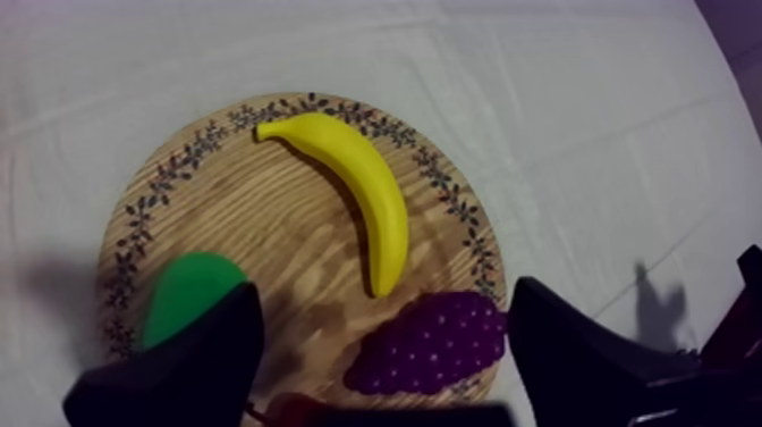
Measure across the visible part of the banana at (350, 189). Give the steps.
Actual size ≈ 14.1 cm
Edge pixels: (294, 116), (405, 262)
Apparent size = sqrt((405 - 294)^2 + (262 - 116)^2) = 183 px
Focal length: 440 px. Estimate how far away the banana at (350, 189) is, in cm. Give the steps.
Distance from the camera = focal length * actual size / apparent size = 440 * 14.1 / 183 = 33.9 cm
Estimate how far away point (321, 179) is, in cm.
35.1
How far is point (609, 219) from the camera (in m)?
0.448
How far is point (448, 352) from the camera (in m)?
0.305
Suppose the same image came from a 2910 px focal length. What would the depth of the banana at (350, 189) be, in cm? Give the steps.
Distance from the camera = focal length * actual size / apparent size = 2910 * 14.1 / 183 = 224.2 cm
